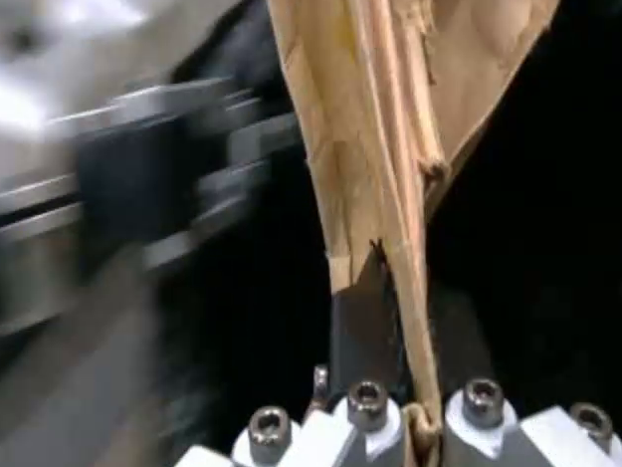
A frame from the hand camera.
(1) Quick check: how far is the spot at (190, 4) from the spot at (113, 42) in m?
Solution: 0.094
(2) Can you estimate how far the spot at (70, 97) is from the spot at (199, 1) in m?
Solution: 0.155
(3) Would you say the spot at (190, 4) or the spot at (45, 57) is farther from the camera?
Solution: spot at (190, 4)
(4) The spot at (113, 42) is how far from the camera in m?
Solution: 0.475
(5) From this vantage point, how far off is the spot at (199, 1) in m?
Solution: 0.540
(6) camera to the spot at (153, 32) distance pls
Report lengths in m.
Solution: 0.506
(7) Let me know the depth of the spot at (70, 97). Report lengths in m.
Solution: 0.467
